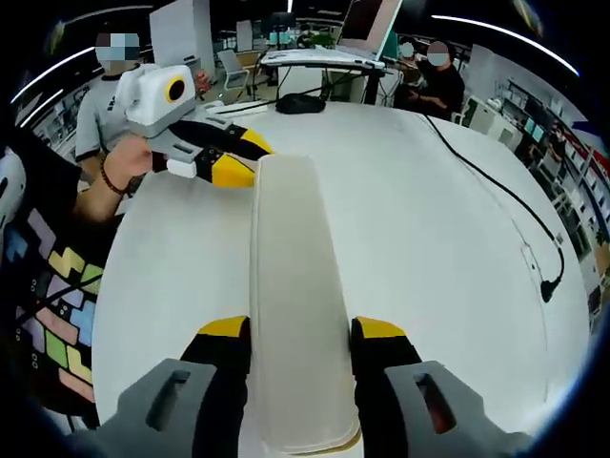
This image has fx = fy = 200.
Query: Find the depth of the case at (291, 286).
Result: 0.113 m, roughly.
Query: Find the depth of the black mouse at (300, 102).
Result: 0.340 m, roughly.
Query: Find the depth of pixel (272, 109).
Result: 0.372 m, roughly.
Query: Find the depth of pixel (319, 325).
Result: 0.100 m, roughly.
